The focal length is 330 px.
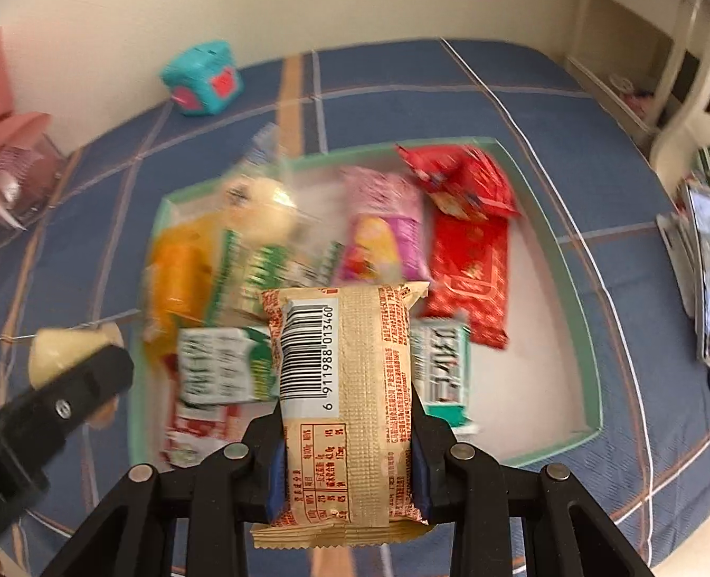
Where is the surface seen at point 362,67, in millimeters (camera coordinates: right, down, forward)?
(12, -290, 356)

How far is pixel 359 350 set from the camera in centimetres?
9.6

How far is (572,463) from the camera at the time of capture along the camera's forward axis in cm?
15.2

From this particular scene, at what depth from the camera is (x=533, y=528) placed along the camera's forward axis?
2.21 inches

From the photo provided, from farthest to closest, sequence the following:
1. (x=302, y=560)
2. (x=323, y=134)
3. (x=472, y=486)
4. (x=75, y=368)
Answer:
(x=323, y=134)
(x=302, y=560)
(x=75, y=368)
(x=472, y=486)

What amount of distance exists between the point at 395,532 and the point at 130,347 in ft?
0.810

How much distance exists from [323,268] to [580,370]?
17.3 cm

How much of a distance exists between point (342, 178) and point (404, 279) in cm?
11.5

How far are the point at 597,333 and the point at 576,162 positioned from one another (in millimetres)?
183

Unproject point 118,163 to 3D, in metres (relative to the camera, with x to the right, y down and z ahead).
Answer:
(-0.330, -0.182, 0.344)

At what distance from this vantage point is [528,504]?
0.197ft

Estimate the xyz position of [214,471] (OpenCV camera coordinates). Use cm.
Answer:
(-3.4, 4.5, 6.5)

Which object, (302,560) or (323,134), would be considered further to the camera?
(323,134)

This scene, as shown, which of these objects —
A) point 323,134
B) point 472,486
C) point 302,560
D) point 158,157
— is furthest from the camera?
point 158,157

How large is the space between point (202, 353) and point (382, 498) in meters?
0.120

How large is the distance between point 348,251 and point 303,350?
0.108 meters

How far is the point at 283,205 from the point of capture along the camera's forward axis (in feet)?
0.693

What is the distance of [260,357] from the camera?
16.5 cm

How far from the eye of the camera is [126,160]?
13.46 inches

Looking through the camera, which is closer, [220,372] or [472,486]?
[472,486]

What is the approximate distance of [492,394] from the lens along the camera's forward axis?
0.179 meters

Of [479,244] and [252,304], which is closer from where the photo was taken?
[252,304]

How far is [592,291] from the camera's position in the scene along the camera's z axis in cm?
20.0
